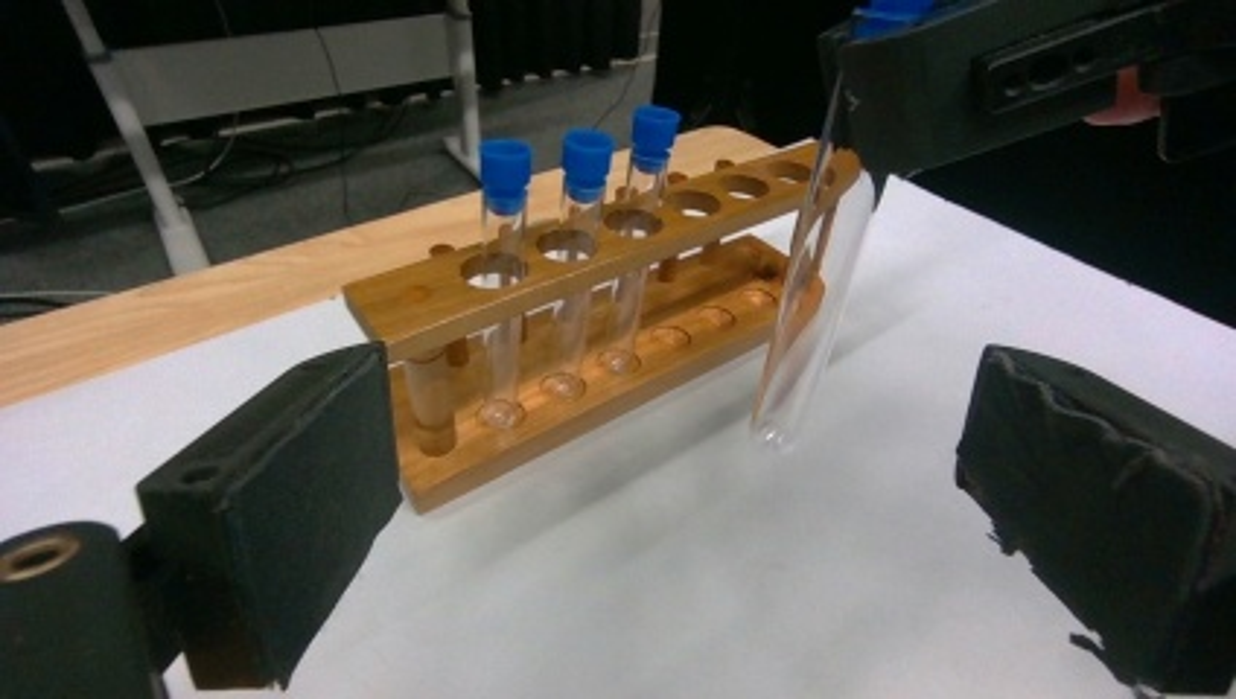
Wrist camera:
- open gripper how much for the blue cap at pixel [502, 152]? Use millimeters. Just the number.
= 14
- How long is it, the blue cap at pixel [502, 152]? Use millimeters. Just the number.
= 22
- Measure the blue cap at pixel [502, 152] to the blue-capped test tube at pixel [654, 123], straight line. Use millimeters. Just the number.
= 56
